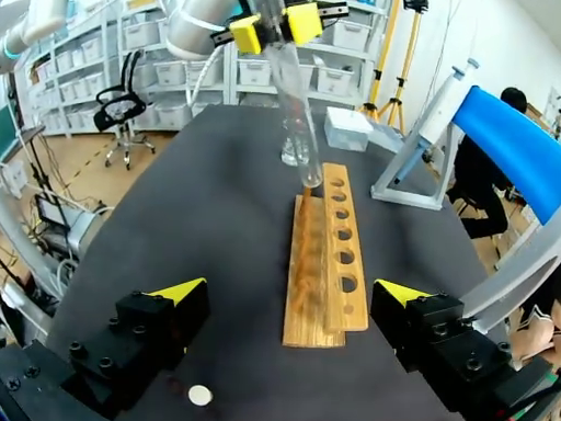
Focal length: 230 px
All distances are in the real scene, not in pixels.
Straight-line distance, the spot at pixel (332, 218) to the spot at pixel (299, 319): 0.120 m.
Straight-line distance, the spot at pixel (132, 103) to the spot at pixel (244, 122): 1.528 m.
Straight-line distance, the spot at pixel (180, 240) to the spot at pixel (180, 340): 0.272 m.
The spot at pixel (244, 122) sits 0.627 m from the camera.
